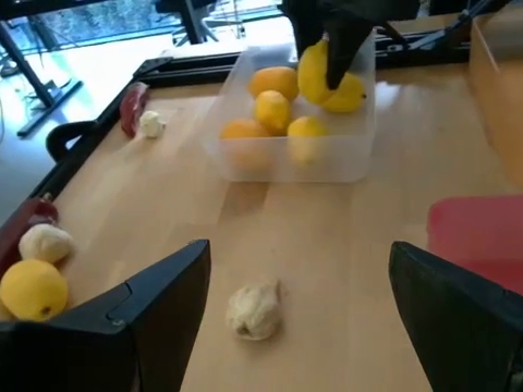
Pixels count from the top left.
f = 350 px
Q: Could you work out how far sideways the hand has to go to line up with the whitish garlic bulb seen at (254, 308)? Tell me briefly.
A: About 0.7 in to the left, I think.
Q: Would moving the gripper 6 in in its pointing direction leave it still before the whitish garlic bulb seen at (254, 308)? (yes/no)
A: no
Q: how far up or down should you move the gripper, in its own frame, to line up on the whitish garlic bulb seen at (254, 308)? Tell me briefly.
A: A correction of 4.2 in down.
